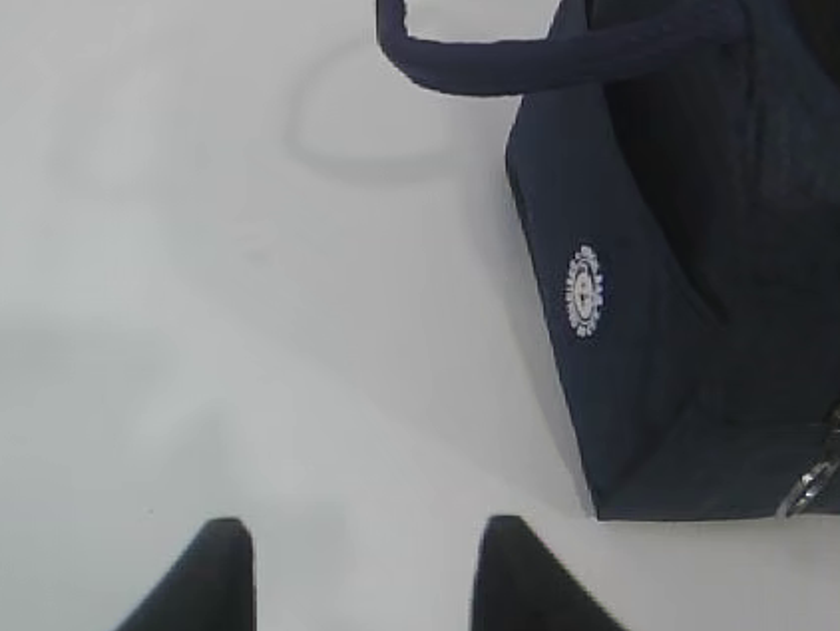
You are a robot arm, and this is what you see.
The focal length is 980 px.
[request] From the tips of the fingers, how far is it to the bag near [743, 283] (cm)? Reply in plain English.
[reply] I'd put it at 19.4 centimetres.
